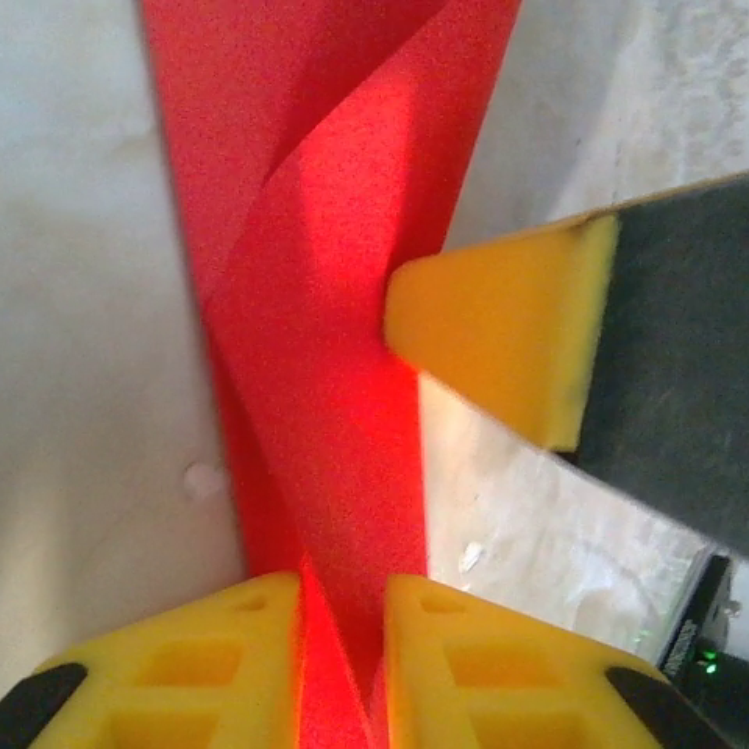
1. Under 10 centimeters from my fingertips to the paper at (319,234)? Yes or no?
Yes
